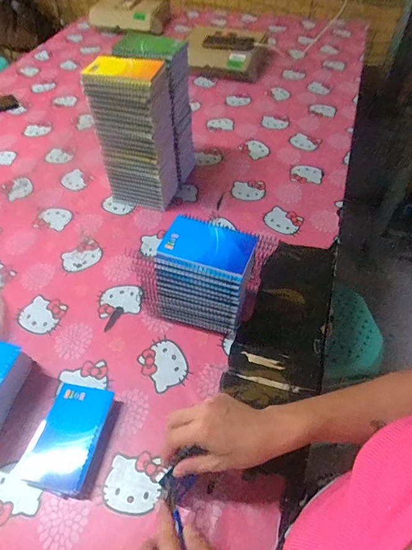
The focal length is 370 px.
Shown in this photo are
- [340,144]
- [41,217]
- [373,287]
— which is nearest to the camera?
[41,217]

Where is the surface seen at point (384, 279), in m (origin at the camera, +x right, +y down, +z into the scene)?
(0.945, 0.021, 1.960)

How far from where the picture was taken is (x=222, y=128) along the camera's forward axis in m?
1.09

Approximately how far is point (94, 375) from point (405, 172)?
2.13m

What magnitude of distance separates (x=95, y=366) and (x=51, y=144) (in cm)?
74.3

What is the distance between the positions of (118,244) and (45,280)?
0.533 feet

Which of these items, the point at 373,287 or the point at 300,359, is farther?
the point at 373,287

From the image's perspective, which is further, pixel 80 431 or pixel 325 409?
pixel 80 431

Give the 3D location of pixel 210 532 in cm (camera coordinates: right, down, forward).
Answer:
(0.6, 32.7, 47.0)

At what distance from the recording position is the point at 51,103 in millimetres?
1216

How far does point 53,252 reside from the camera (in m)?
0.78

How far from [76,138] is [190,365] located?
782mm

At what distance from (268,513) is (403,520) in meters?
0.29

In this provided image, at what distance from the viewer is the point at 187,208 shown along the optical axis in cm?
86.6

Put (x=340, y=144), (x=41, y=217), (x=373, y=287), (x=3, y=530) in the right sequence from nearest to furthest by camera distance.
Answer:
1. (x=3, y=530)
2. (x=41, y=217)
3. (x=340, y=144)
4. (x=373, y=287)

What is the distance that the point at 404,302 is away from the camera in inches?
71.88

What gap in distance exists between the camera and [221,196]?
882 mm

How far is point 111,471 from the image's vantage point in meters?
0.51

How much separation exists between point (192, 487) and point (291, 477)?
0.14 metres

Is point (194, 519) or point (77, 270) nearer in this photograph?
point (194, 519)

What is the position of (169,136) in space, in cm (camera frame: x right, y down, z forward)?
(-7.9, -29.6, 79.1)

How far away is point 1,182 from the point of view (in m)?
0.95

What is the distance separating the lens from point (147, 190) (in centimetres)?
81.7
